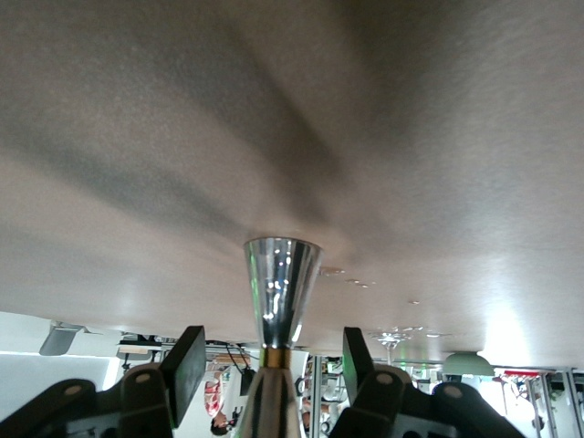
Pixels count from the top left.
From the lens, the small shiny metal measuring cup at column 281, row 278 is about 6.4 inches away.
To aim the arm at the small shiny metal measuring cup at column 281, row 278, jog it 0.2 inches right and 1.4 inches up.
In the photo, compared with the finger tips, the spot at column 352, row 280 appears higher.
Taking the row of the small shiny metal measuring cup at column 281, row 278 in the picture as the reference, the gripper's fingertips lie below it.
